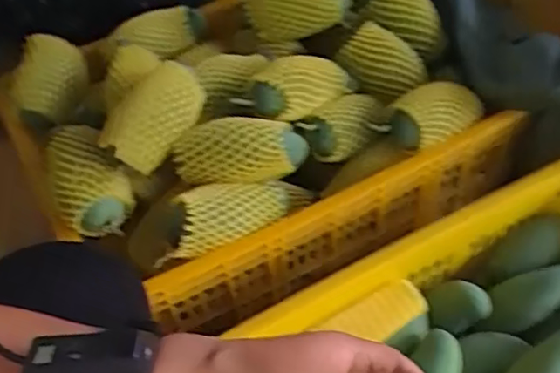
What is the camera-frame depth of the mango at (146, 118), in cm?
62.9
